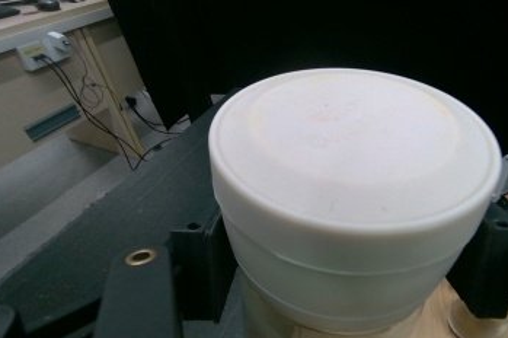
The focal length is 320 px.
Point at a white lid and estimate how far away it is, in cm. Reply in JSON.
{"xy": [350, 147], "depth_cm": 6.7}
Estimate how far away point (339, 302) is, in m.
0.06
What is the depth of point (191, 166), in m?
0.64
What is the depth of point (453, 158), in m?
0.07
